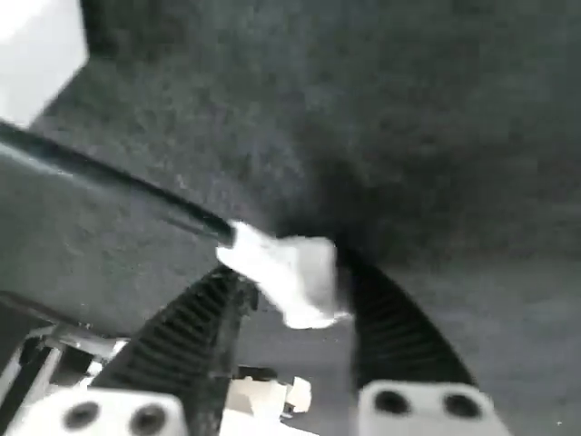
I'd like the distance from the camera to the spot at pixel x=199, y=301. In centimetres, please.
about 10.8cm
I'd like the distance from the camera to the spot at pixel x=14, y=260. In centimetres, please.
about 17.0cm
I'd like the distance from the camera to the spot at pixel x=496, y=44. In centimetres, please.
about 7.3cm
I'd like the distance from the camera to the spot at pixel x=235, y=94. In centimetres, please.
about 9.0cm
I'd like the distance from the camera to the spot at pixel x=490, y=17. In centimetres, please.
about 7.0cm
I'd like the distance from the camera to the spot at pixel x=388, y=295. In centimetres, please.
about 10.7cm
